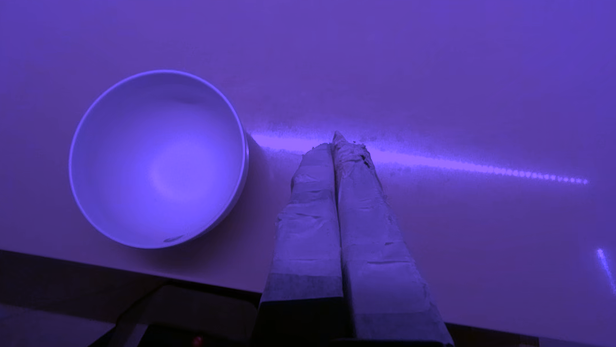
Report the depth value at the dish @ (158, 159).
0.297 m.
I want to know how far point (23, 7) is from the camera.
0.331 m.
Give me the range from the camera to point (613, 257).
0.277 m.
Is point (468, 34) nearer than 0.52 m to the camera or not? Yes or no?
Yes.
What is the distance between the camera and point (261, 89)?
0.310 m.
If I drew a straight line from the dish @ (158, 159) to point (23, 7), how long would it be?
0.199 m.
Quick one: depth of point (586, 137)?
0.292 m.
